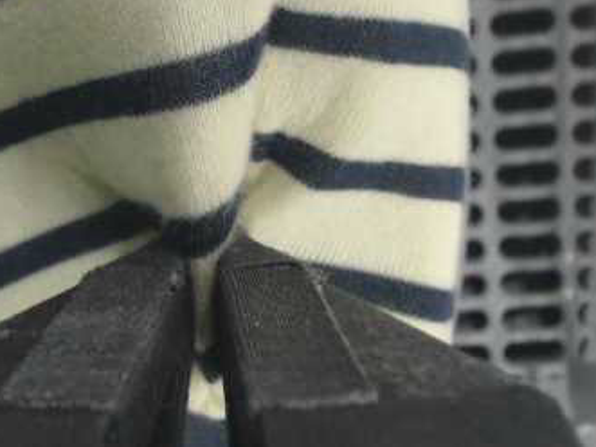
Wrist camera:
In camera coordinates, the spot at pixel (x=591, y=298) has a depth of 0.459 m.
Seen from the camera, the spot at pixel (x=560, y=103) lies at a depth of 0.442 m.
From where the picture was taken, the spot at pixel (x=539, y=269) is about 0.469 m away.
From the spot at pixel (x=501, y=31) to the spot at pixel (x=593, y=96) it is 0.044 m.
